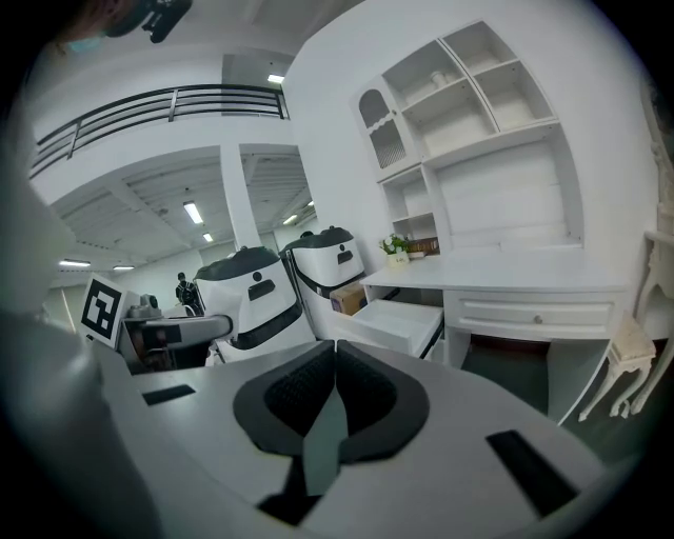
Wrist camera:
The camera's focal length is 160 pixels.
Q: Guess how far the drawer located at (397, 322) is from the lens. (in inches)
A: Around 26.5 inches.
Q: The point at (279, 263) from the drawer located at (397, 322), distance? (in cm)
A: Roughly 74.6 centimetres in a straight line.
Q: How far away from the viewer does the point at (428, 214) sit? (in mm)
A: About 757 millimetres.
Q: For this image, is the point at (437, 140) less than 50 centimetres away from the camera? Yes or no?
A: no
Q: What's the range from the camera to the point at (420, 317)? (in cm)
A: 60.9 centimetres.
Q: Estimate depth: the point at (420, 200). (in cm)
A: Its depth is about 95.0 centimetres.
